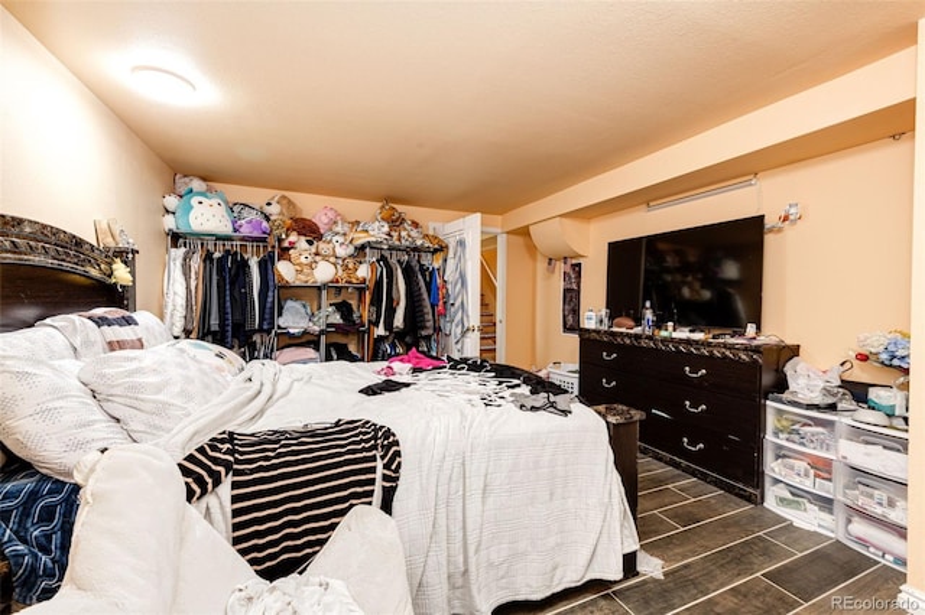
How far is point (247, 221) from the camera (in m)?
3.469
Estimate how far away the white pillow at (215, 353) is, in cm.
189.5
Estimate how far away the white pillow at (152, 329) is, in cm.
203.1
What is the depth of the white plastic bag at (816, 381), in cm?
220.2
